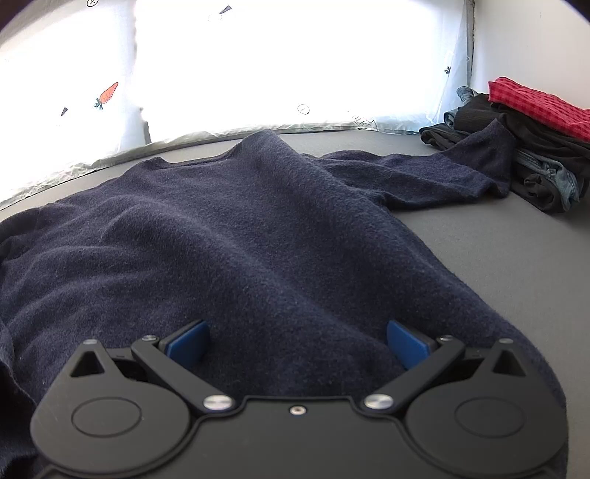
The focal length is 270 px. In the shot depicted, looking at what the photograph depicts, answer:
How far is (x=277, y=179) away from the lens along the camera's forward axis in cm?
27.7

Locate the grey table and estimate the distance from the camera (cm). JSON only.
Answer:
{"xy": [516, 258], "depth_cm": 21.2}

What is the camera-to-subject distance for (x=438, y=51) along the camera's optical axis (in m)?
0.503

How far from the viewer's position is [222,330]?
139 millimetres

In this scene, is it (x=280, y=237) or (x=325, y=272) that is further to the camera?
(x=280, y=237)

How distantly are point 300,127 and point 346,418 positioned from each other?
61.6 cm

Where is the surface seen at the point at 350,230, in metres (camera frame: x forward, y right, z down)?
(0.182, 0.033, -0.017)

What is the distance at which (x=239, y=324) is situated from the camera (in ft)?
0.459

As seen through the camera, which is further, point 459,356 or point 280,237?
point 280,237

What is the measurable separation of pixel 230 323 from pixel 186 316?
27 mm

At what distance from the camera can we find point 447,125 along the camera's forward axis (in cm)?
47.5

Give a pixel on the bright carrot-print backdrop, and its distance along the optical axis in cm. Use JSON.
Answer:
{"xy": [258, 62], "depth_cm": 46.5}

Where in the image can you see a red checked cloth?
(537, 106)

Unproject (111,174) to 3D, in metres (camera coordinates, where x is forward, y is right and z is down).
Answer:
(0.431, -0.375, -0.160)

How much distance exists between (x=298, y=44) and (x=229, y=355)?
1.982 ft

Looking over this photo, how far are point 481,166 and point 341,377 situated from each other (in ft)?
1.510

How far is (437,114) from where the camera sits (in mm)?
613

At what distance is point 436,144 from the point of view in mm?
512

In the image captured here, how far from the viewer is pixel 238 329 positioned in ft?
0.447
